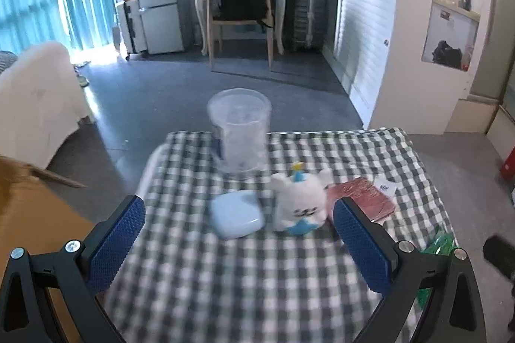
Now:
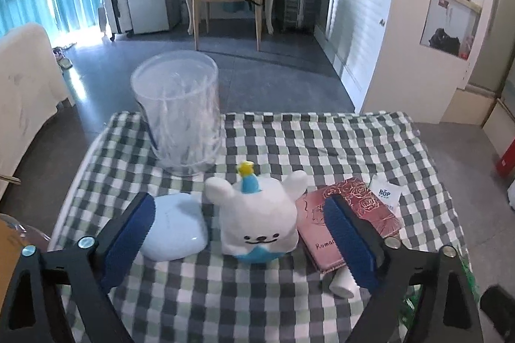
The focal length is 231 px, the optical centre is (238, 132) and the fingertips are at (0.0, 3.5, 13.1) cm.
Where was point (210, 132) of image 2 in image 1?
[261, 147]
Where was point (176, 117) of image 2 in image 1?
[236, 137]
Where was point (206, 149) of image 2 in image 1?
[258, 159]
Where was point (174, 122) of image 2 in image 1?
[235, 141]
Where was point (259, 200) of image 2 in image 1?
[305, 186]
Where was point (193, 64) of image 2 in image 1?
[249, 99]
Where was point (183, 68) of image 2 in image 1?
[241, 101]
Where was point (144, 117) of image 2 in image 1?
[218, 136]
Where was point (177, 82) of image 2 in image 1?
[240, 113]
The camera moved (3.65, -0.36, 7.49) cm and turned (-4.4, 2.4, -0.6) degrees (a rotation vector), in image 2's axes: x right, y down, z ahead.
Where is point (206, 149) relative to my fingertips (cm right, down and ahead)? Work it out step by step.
Match in image 1: (258, 159)
Lens distortion: small
Without the rotation = (258, 159) rotated by (4.4, -2.4, 0.6) degrees = (248, 141)
Parallax in x = 248 − 206 = 42 px
Pixels from centre = 248 − 238 = 10 px
Depth = (focal length × move right − pixels from centre × move ahead) / parallax = (231 × 3.65 − 10 × 7.49) / 42 = (843.15 − 74.9) / 42 = 768.25 / 42 = 18.3 cm
Right of the camera = (x − centre x) × depth / focal length = (206 − 238) × 18.3 / 231 = -2.5 cm
Down from the camera = (y − centre y) × depth / focal length = (149 − 132) × 18.3 / 231 = 1.3 cm
Offset = (right, down, depth) − fingertips = (-2.5, 1.3, 18.3) − (0.0, 3.5, 13.1) = (-2.5, -2.2, 5.2) cm
Is that point where the fingertips would close? no
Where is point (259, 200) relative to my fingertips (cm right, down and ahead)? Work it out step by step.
Match in image 1: (305, 186)
Lens distortion: too large to triangulate
Estimated depth ≈ 11.1 cm
Right of the camera = (x − centre x) × depth / focal length = (259 − 238) × 11.1 / 231 = 1.0 cm
Down from the camera = (y − centre y) × depth / focal length = (200 − 132) × 11.1 / 231 = 3.3 cm
Offset = (right, down, depth) − fingertips = (1.0, 3.3, 11.1) − (0.0, 3.5, 13.1) = (1.0, -0.2, -2.0) cm
Is that point where the fingertips would close? yes
